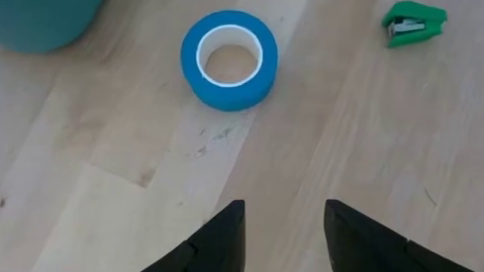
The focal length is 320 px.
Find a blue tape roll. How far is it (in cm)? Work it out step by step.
Location: (228, 28)
Endpoints: (229, 10), (229, 110)
Size in pixels = 110 - 10 = 100 px
Actual size ~ 6.5 cm
Distance from the camera = focal length * actual size / size in pixels = 320 * 6.5 / 100 = 20.8 cm
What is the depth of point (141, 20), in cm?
23.3
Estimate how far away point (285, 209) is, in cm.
21.6
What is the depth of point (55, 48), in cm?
23.0
